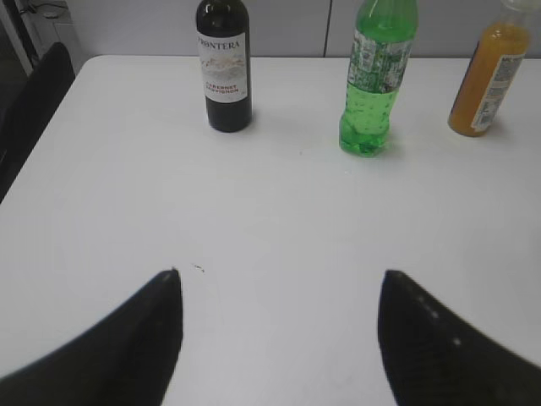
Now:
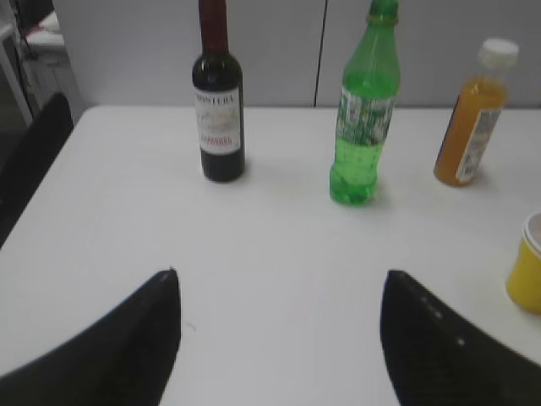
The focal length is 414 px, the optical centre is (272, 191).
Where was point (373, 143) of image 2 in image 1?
[387, 89]
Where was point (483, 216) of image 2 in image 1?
[498, 167]
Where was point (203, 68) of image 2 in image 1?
[207, 12]
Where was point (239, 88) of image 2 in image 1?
[246, 33]
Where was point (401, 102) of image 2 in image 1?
[415, 52]
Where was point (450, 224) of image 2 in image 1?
[464, 176]
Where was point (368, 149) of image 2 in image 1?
[382, 96]
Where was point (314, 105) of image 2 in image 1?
[323, 55]
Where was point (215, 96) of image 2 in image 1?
[220, 42]
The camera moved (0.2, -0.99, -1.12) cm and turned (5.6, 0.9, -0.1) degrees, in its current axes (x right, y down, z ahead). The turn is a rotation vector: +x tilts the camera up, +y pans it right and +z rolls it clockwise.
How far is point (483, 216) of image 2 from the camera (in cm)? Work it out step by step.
Match in image 1: (498, 167)
Lens distortion: small
With the camera's turn undone = (498, 167) rotated by (-5.6, -0.9, 0.1) degrees = (489, 208)
Shift in y = 208 − 216 = -8 px, too small to triangulate
Estimated depth ≈ 52.6 cm
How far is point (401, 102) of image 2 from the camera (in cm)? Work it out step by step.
Match in image 1: (415, 52)
Lens distortion: small
With the camera's turn undone = (415, 52) rotated by (-5.6, -0.9, 0.1) degrees = (404, 97)
Shift in y = 97 − 102 = -5 px, too small to triangulate
Estimated depth ≈ 72.0 cm
